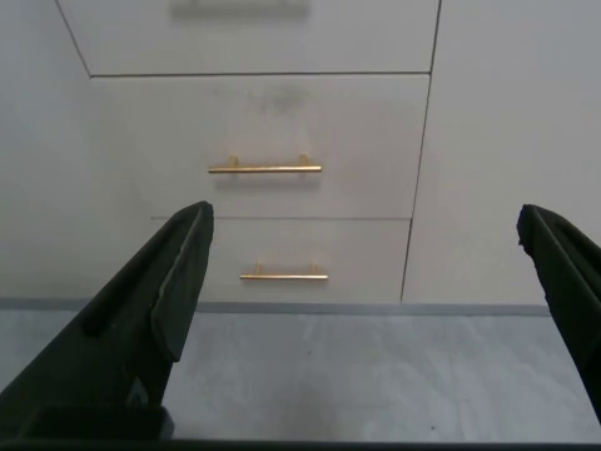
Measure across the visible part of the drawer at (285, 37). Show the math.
Physical size ≈ 40.2 cm
Edge pixels: (74, 37), (433, 37)
Size in pixels = 433 − 74 = 359 px
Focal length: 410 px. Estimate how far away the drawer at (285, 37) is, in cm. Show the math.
Depth = focal length × physical size / size in pixels = 410 × 40.2 / 359 = 45.9 cm
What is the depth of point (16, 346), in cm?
78.1
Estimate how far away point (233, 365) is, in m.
0.739
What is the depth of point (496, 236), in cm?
66.5
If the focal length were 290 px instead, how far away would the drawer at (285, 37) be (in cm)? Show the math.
Depth = focal length × physical size / size in pixels = 290 × 40.2 / 359 = 32.5 cm
